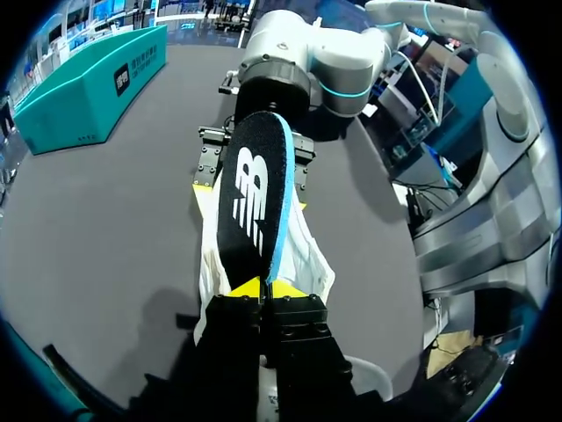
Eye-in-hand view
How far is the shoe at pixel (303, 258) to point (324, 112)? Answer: 429mm
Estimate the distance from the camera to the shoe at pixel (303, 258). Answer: 129mm
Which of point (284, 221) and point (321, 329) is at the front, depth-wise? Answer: point (321, 329)
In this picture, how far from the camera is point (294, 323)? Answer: 71mm
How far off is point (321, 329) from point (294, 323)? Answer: 13mm
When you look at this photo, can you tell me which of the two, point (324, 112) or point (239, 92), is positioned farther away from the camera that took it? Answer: point (324, 112)
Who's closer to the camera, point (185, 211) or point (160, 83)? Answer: point (185, 211)
